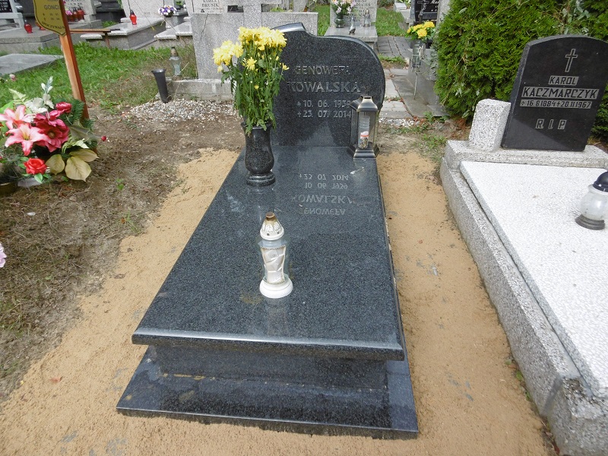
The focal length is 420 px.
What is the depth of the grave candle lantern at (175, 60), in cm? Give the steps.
Edges: (171, 47), (180, 76)
Real span: about 33.5 cm
Apparent span = sqrt((180 - 171)^2 + (76 - 47)^2) = 30 px
Distance = focal length * real span / apparent span = 420 * 33.5 / 30 = 469.0 cm
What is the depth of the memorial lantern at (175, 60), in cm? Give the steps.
Edges: (171, 47), (180, 76)
Real span: about 33.5 cm
Apparent span = sqrt((180 - 171)^2 + (76 - 47)^2) = 30 px
Distance = focal length * real span / apparent span = 420 * 33.5 / 30 = 469.0 cm
